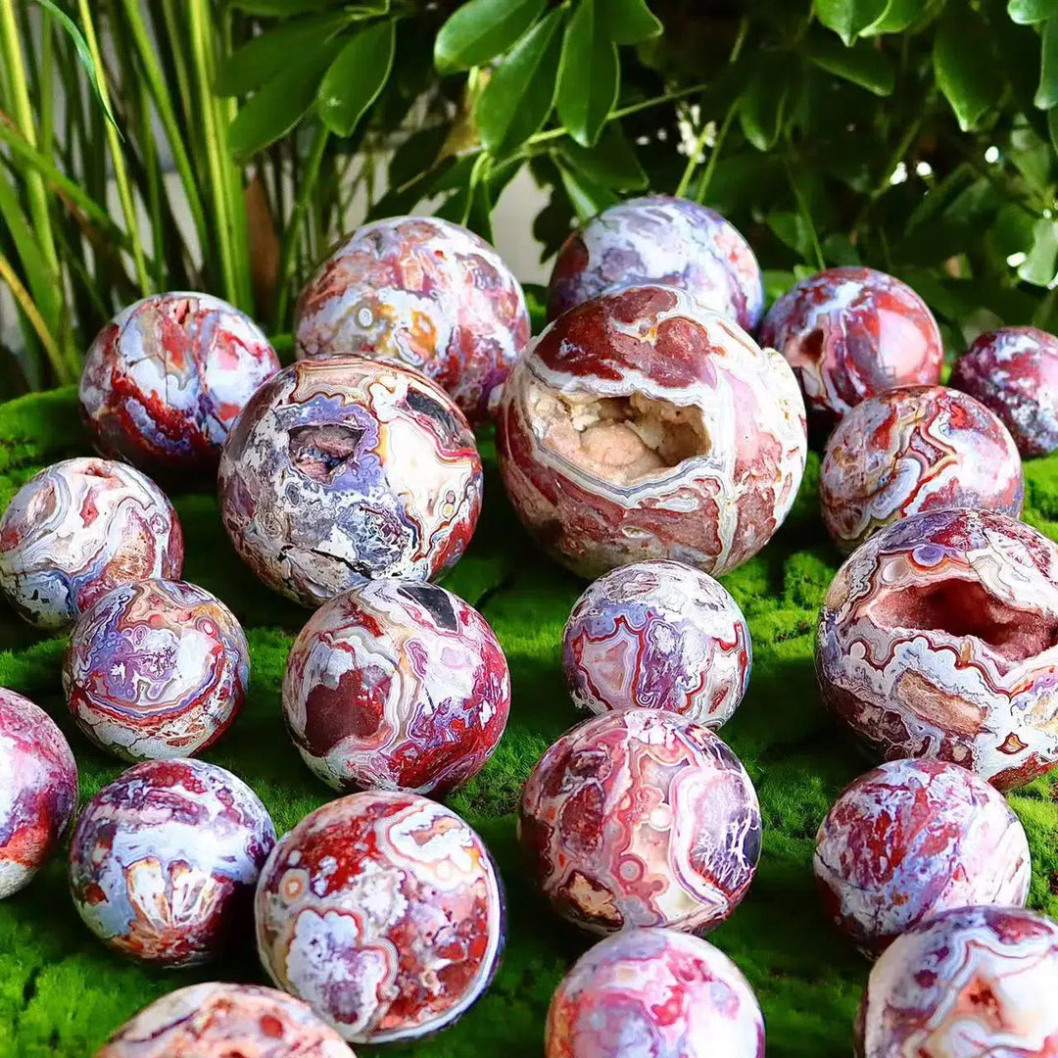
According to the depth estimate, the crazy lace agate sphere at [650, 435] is 22.0 inches from the camera.
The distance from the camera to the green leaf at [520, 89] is 25.4 inches.
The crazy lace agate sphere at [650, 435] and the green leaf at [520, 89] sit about 6.1 inches from each other.
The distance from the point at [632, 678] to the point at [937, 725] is 3.1 inches.
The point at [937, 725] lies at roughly 19.4 inches from the camera.
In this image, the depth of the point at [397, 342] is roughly 23.7 inches.
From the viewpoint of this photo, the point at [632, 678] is 19.8 inches away.
